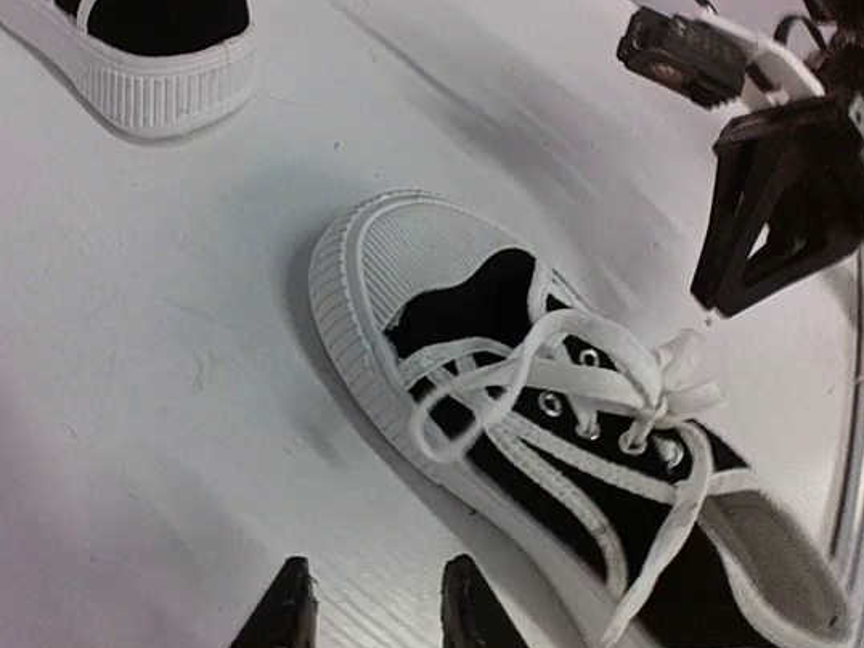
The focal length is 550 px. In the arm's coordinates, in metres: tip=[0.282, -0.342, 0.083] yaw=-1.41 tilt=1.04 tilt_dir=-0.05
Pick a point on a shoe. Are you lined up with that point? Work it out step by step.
Shoe: pixel (135, 8)
Spot straight below the gripper: (304, 585)
Offset right in the image ≈ -0.096 m
Offset up in the image ≈ 0.181 m
Image right, in the arm's axes = (cos(yaw), sin(yaw)) = (cos(-1.41), sin(-1.41)) = (0.160, -0.987)
Image up, in the arm's axes = (-sin(yaw), cos(yaw)) = (0.987, 0.160)
Move = offset right × image right + offset up × image up = -0.096 × (0.160, -0.987) + 0.181 × (0.987, 0.160) = (0.163, 0.124) m
Target = tip + move = (0.282, -0.342) + (0.163, 0.124) = (0.445, -0.218) m
Length of the move = √(0.163² + 0.124²) = 0.205 m
Lined up (within 0.02 m)? 0.205 ≥ 0.02, so no
